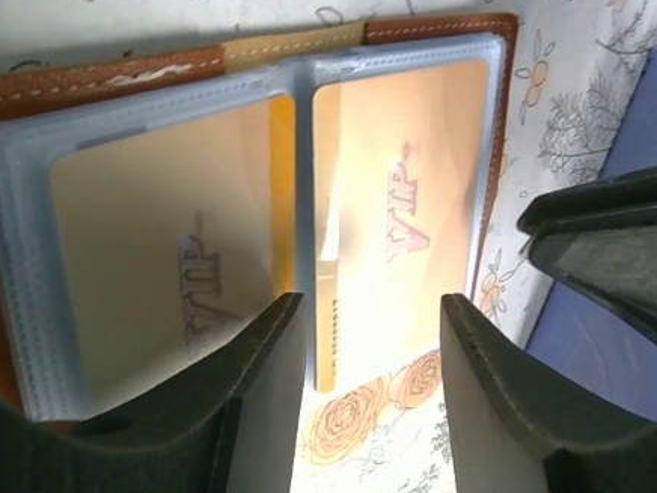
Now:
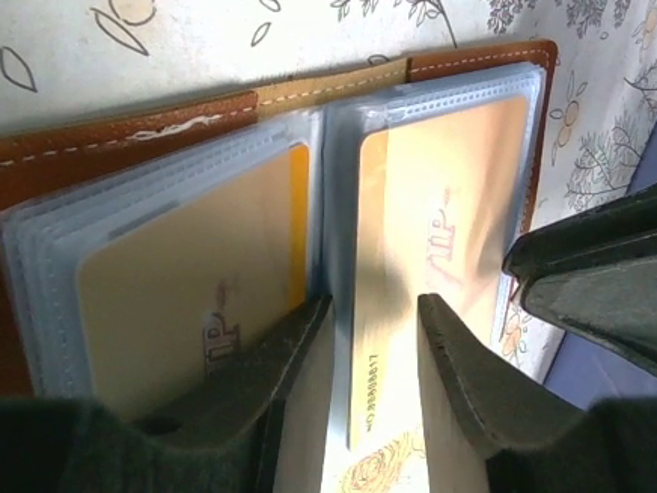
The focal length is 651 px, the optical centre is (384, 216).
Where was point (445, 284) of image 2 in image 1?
[410, 238]
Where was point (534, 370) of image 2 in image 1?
[516, 330]
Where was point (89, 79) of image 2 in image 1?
[37, 20]
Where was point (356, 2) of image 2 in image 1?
out of view
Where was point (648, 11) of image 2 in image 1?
out of view
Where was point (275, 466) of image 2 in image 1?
on the gripper
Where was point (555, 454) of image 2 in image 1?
on the gripper
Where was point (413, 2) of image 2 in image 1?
out of view
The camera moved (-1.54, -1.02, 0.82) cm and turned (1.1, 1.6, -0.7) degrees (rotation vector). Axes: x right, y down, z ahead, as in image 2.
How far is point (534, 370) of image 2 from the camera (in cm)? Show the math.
Match in image 1: (516, 330)
Lens distortion: small
Without the rotation = (516, 330) rotated by (-1.1, -1.6, 0.7) degrees = (496, 344)
Shift in x = 496 - 534 = -38 px
Pixels from centre = 496 - 384 = 112 px
Depth = (focal length · move right - pixels from centre · move ahead) / shift = (651 · (-1.54) - 112 · 0.82) / (-38) = (-1002.54 - 91.84) / (-38) = -1094.38 / (-38) = 28.8 cm
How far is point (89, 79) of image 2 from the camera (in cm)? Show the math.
Match in image 1: (37, 20)
Lens distortion: small
Without the rotation = (37, 20) rotated by (-1.1, -1.6, 0.7) degrees = (18, 26)
Shift in x = 18 - 89 = -71 px
Pixels from centre = 18 - 384 = -366 px
Depth = (focal length · move right - pixels from centre · move ahead) / shift = (651 · (-1.54) - (-366) · 0.82) / (-71) = (-1002.54 - (-300.12)) / (-71) = -702.42 / (-71) = 9.9 cm
